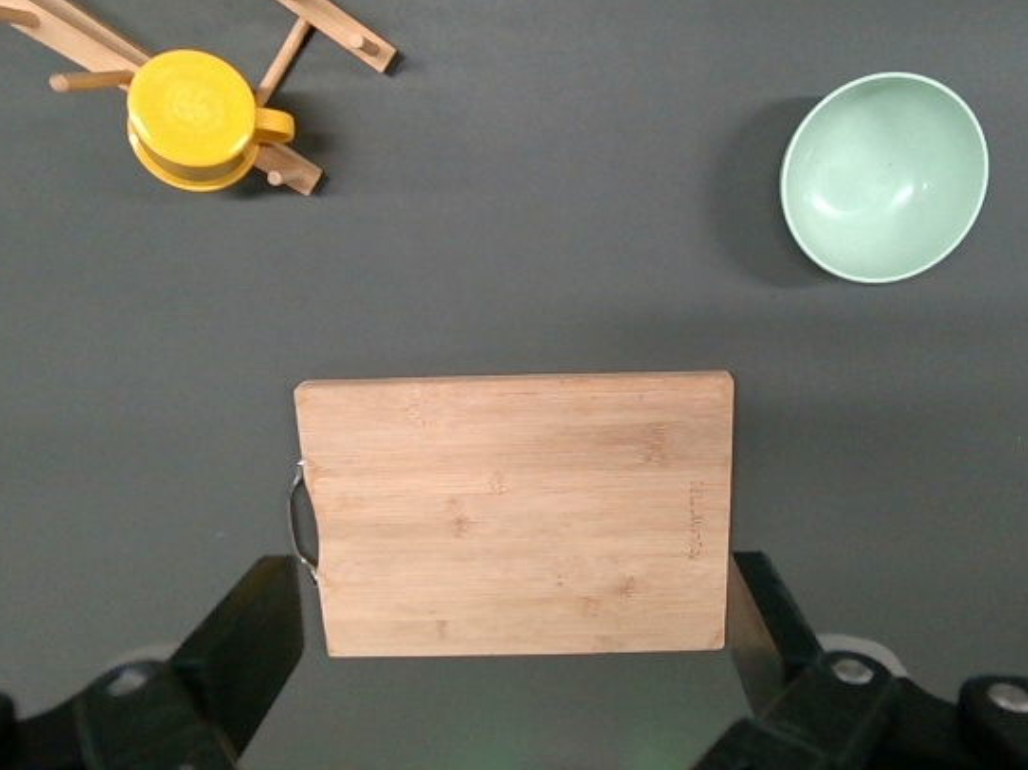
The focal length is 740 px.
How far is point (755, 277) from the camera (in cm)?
54.5
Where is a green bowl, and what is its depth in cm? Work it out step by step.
Pixel: (884, 173)
Edges: (884, 74), (884, 281)
Size in the image = 281 − 74 = 207 px
True size ≈ 13.5 cm
Depth = focal length × true size ÷ size in the image = 740 × 13.5 ÷ 207 = 48.3 cm
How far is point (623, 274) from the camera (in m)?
0.544
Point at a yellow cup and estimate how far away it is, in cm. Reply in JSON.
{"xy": [198, 124], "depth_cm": 41.6}
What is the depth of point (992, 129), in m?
0.519
